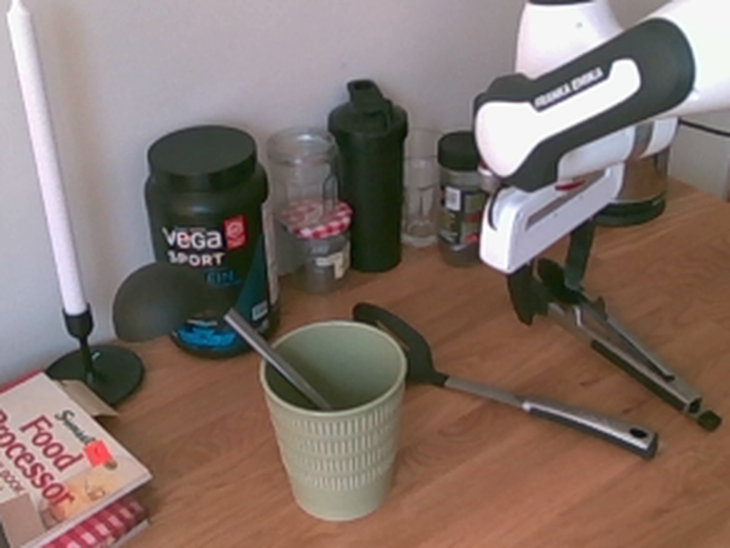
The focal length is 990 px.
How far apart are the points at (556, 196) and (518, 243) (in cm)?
6.3
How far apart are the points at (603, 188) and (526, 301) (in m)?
0.14
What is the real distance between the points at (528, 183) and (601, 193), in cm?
24.7
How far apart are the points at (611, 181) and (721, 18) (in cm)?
42.2
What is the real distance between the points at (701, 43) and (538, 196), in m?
0.33
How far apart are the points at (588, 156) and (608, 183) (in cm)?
23.4
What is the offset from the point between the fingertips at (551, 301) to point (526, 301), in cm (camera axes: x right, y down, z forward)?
-3.5, -0.4, -5.4
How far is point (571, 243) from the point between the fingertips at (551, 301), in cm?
6.6
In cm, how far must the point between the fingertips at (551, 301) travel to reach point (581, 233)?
8.1
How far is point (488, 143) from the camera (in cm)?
81.7
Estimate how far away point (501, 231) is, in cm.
93.8
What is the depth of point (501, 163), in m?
0.81
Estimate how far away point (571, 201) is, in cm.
99.5
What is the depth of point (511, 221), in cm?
93.1
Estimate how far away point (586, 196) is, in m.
1.01
